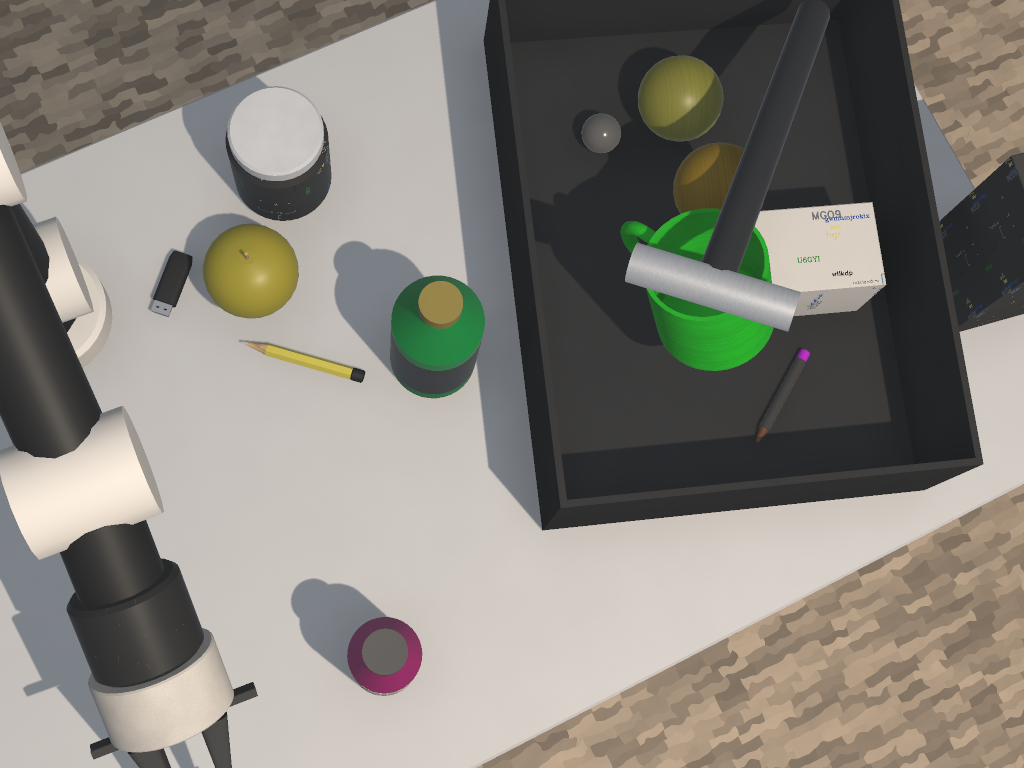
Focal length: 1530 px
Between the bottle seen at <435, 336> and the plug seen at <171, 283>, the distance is 0.241 metres.
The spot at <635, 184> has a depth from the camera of 1.221 metres.
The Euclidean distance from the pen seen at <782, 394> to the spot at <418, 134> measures 0.352 metres.
